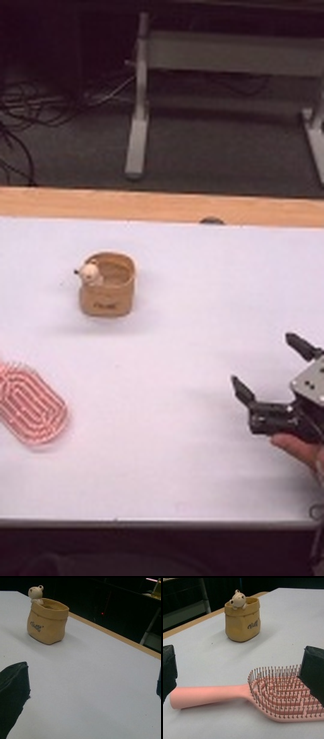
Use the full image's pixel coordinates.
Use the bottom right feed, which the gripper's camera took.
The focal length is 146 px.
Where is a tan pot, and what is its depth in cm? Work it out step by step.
Location: (242, 620)
Opposite edges: (241, 592), (243, 641)
Span in pixels = sqrt((243 - 241)**2 + (641 - 592)**2) = 49 px
Actual span ~ 9.8 cm
Depth = focal length * actual span / span in pixels = 146 * 9.8 / 49 = 29.2 cm
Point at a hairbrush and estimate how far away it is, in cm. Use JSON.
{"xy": [261, 695], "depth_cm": 18.1}
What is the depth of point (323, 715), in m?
0.162
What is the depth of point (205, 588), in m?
1.734
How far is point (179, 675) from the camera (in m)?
0.263
